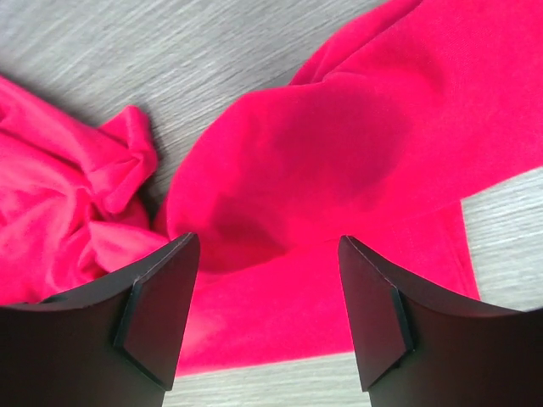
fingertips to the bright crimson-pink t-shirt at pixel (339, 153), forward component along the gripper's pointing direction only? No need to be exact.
Estimated 4 cm.
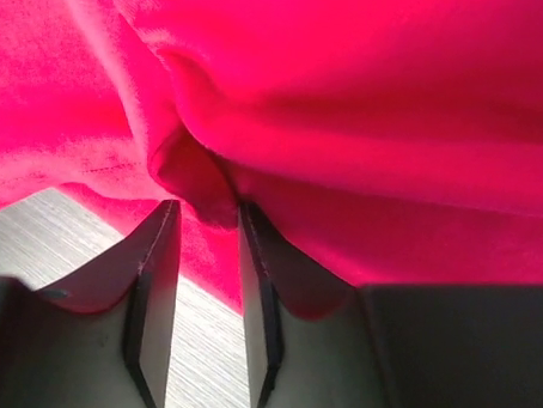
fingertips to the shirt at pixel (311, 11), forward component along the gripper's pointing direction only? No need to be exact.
Estimated 1 cm.
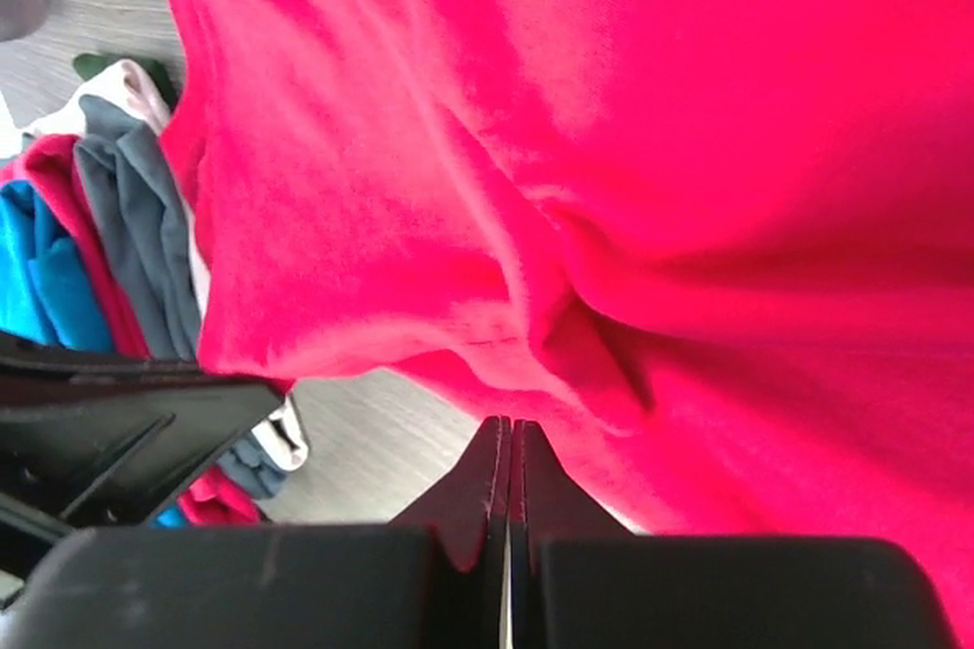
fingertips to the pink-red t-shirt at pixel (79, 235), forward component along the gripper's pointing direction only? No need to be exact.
Estimated 14 cm.
